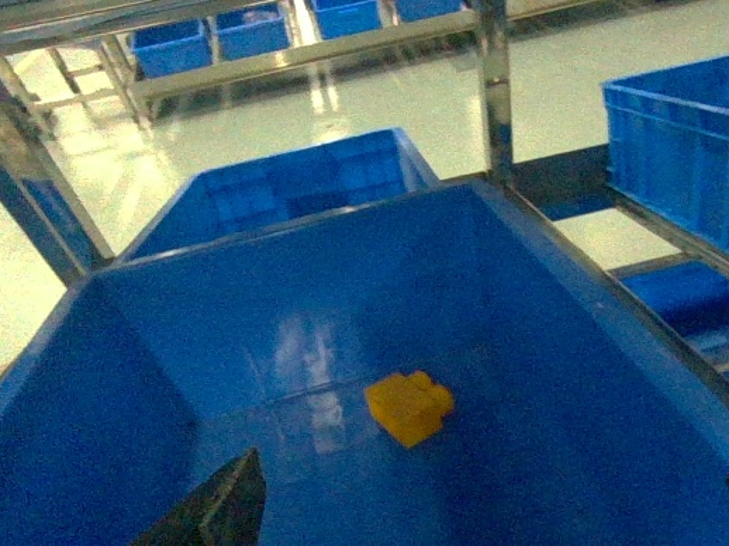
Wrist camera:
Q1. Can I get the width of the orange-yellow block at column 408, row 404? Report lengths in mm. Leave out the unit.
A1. 67

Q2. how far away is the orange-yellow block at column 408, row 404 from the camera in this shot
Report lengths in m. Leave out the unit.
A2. 0.478

